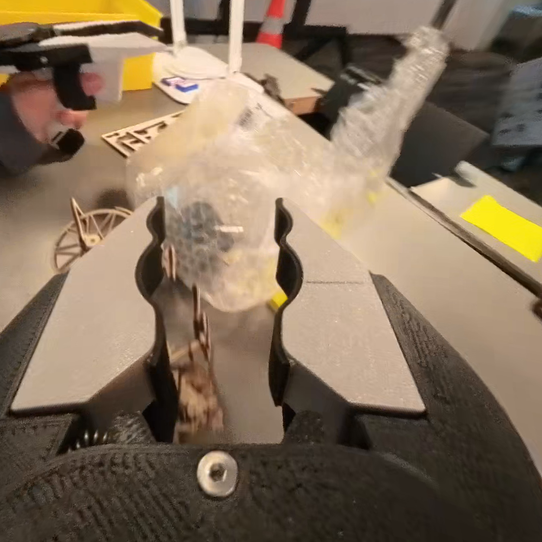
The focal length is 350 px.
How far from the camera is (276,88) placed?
0.569 metres

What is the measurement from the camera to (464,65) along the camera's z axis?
382.4cm

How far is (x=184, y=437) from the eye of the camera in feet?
0.671

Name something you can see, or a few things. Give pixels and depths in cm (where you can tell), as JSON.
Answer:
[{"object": "yellow bin", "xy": [21, 14]}, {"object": "wheel", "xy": [89, 234]}, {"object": "yellow note", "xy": [507, 225], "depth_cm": 45.0}, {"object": "bubble-wrap bag", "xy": [255, 176], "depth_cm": 23.8}, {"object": "desk lamp", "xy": [210, 59], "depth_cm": 59.2}, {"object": "wooden sheet", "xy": [147, 136]}]

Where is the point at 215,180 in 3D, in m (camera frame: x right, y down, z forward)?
(-0.044, -0.067, 0.241)

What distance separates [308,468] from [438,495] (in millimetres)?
18

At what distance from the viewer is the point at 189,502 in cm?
5.0

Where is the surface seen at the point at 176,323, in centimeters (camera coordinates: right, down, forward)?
(-7.3, 3.6, 25.0)

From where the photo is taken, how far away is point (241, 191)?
0.777 ft

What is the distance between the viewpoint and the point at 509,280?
1.246ft

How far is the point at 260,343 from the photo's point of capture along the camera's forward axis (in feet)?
0.850

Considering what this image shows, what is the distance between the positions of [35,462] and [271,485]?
3.7 centimetres

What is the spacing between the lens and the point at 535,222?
46.8 centimetres
